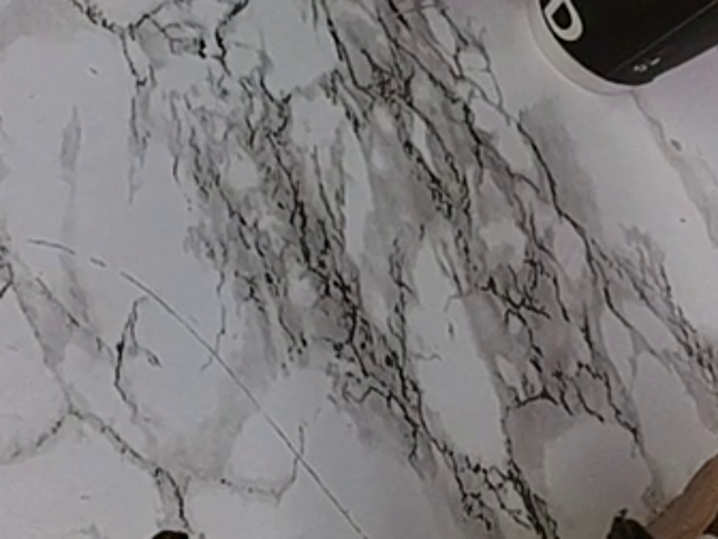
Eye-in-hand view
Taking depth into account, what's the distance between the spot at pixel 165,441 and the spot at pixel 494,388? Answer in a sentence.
distance from the spot at pixel 165,441 to the spot at pixel 494,388 is roughly 105 mm
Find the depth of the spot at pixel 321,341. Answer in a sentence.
The spot at pixel 321,341 lies at roughly 223 mm from the camera.
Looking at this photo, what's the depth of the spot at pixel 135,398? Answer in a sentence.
Looking through the camera, the spot at pixel 135,398 is about 203 mm away.
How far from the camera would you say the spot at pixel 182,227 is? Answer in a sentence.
The depth at the spot at pixel 182,227 is 219 mm.
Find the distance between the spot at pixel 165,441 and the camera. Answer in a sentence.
The estimated depth of the spot at pixel 165,441 from the camera is 203 mm.
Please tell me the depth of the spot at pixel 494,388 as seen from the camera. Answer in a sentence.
The distance between the camera and the spot at pixel 494,388 comes out to 236 mm.
